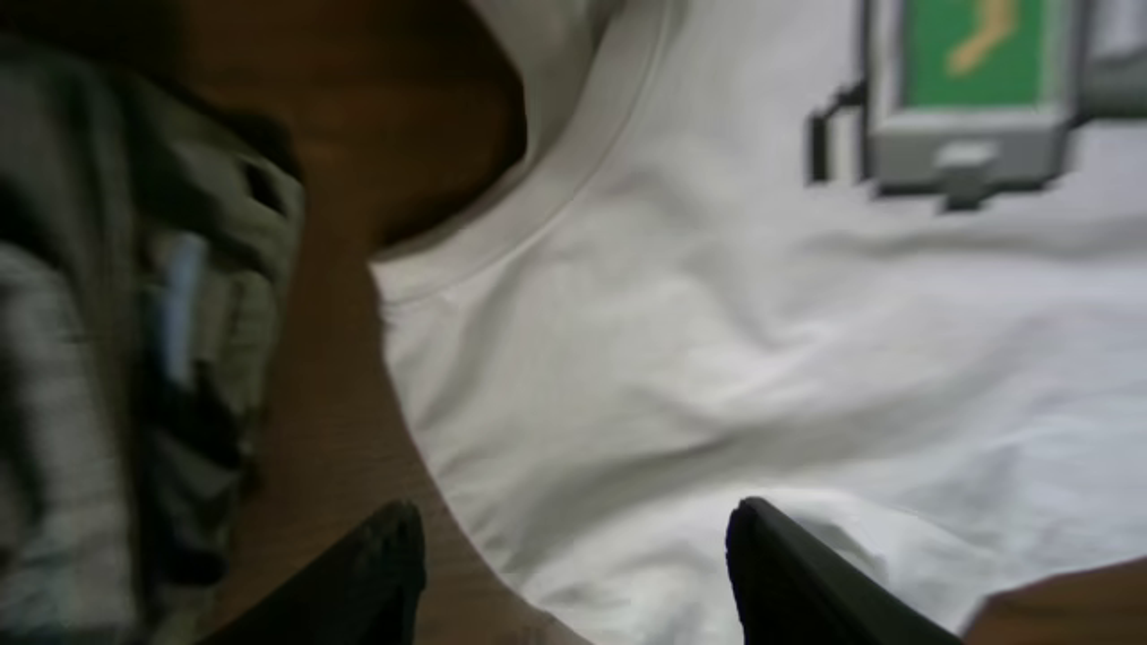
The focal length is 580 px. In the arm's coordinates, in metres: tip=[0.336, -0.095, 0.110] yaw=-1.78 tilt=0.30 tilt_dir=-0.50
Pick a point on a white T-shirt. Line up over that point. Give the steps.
White T-shirt: pixel (694, 334)
Where the gripper would land: (546, 361)
Offset right in the image ≈ 0.054 m
Offset up in the image ≈ 0.009 m
Image right, in the arm's axes = (cos(yaw), sin(yaw)) = (cos(-1.78), sin(-1.78)) = (-0.208, -0.978)
Image up, in the arm's axes = (-sin(yaw), cos(yaw)) = (0.978, -0.208)
Move = offset right * image right + offset up * image up = 0.054 * (-0.208, -0.978) + 0.009 * (0.978, -0.208) = (-0.002, -0.055) m
New position = tip + move = (0.336, -0.095) + (-0.002, -0.055) = (0.334, -0.150) m
Length of the move = sqrt((-0.002)^2 + (-0.055)^2) = 0.055 m
Lined up before the move (within 0.02 m)? 0.055 >= 0.02, so no
